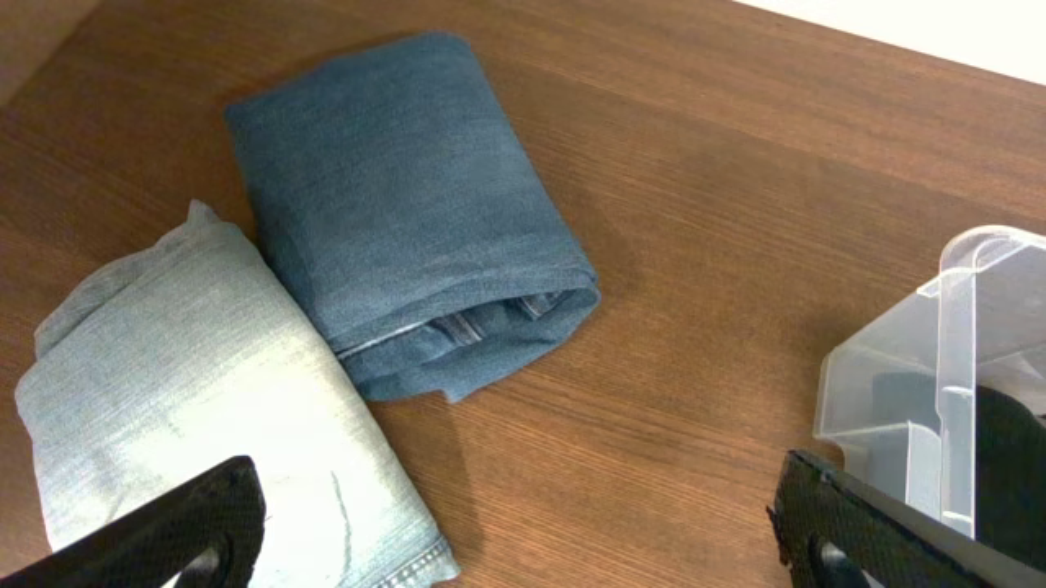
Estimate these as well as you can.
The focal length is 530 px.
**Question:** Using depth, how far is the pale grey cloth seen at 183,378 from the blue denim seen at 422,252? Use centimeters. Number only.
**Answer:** 14.7

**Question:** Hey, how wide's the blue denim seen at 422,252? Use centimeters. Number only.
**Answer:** 17.5

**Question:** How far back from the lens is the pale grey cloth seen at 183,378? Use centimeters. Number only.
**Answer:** 28.8

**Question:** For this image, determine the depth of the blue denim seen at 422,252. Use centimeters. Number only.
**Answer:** 31.6

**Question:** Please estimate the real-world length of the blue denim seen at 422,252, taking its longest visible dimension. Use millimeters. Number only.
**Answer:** 248

